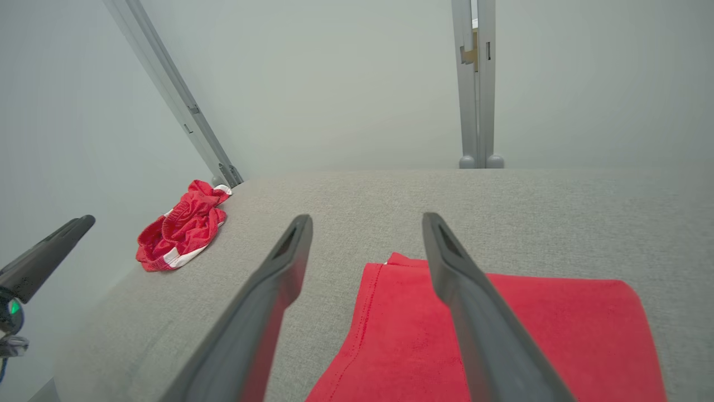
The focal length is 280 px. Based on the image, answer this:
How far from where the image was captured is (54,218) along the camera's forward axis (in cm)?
69.8

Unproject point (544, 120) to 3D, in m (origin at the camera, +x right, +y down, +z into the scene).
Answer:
(0.415, -0.175, 0.600)

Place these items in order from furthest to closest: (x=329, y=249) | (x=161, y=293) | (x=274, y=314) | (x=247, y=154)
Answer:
(x=247, y=154), (x=161, y=293), (x=329, y=249), (x=274, y=314)

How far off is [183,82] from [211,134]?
8.29 inches

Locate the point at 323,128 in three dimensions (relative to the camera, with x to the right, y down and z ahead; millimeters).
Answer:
(-104, -227, 877)

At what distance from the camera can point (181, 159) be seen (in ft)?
3.240

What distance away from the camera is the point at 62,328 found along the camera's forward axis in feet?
2.318

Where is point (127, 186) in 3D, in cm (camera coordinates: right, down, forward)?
(-71.7, -4.3, 84.4)

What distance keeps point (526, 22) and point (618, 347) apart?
1.896 ft

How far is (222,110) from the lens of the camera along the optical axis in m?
1.029

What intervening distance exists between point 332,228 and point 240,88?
0.762m

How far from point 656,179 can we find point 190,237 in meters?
0.663

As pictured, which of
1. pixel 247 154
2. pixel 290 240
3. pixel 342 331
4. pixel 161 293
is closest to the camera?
pixel 290 240

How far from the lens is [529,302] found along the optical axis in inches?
8.20

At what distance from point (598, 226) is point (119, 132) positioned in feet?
3.749

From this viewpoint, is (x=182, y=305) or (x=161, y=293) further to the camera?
(x=161, y=293)

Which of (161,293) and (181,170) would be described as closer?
(161,293)

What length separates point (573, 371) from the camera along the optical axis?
17.0 cm

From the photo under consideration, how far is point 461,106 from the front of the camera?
662 millimetres

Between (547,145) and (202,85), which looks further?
(202,85)

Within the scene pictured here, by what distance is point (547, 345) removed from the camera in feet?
0.602

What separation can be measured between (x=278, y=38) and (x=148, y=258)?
639mm

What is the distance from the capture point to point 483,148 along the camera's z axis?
2.292 ft
